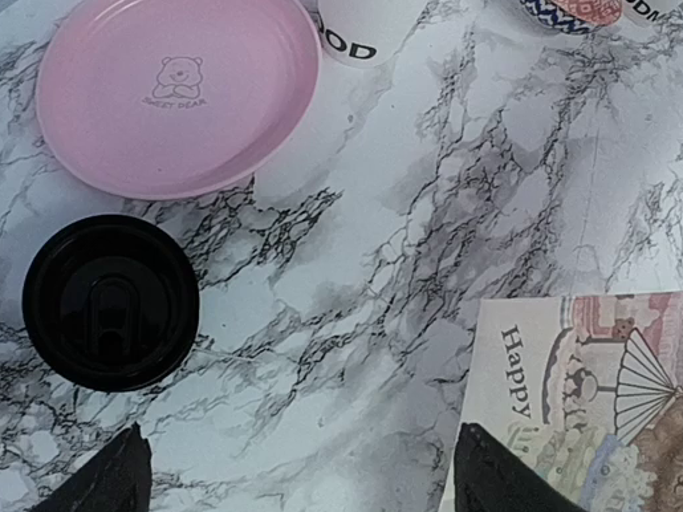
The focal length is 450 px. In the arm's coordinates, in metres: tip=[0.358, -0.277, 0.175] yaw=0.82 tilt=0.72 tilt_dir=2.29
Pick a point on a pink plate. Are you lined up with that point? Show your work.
Pink plate: at (178, 76)
Spot straight below the gripper: (277, 390)
Offset right in the image ≈ -0.071 m
Offset up in the image ≈ 0.208 m
Image right, in the arm's axes = (cos(yaw), sin(yaw)) = (cos(0.82), sin(0.82)) = (0.682, 0.731)
Image up, in the arm's axes = (-sin(yaw), cos(yaw)) = (-0.731, 0.682)
Move = offset right × image right + offset up × image up = -0.071 × (0.682, 0.731) + 0.208 × (-0.731, 0.682) = (-0.200, 0.090) m
Target = tip + move = (0.358, -0.277) + (-0.200, 0.090) = (0.158, -0.187) m
Distance to move = √((-0.200)² + 0.090²) = 0.219 m
Lined up (within 0.02 m)? 0.219 ≥ 0.02, so no
